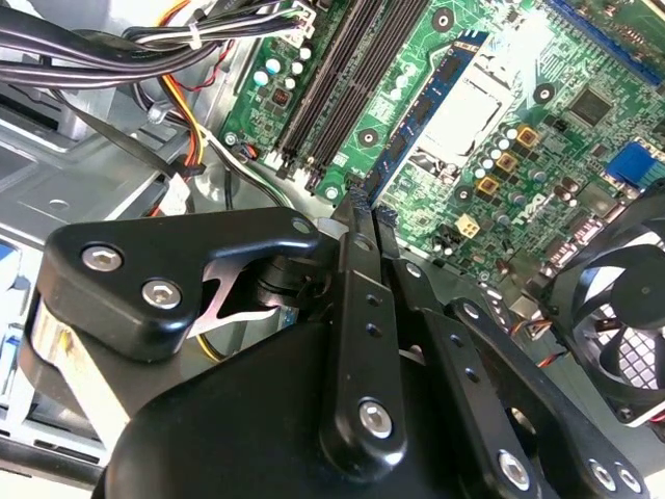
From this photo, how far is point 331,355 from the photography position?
0.076 m

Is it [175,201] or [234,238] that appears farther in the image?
[175,201]

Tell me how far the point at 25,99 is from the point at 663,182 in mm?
362

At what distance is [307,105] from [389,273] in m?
0.150

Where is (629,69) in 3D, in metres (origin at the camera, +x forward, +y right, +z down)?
(0.231, 0.169, -0.101)

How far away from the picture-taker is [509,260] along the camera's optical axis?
299 mm

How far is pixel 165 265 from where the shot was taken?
79 mm

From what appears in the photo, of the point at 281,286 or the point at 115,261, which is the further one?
the point at 281,286

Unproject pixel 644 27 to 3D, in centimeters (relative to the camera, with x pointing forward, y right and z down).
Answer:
(17.6, 13.5, -9.5)

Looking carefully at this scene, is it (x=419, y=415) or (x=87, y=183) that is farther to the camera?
(x=87, y=183)

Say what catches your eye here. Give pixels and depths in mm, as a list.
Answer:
- fan [623, 313]: 201 mm

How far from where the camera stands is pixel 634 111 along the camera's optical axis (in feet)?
0.800

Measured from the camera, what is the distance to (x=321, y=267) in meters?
0.113

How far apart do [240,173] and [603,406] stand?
0.808 feet

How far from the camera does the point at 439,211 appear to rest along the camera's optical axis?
0.281 m

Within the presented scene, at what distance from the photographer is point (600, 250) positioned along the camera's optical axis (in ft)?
0.763

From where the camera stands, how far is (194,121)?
229 mm

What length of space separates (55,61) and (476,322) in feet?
0.608
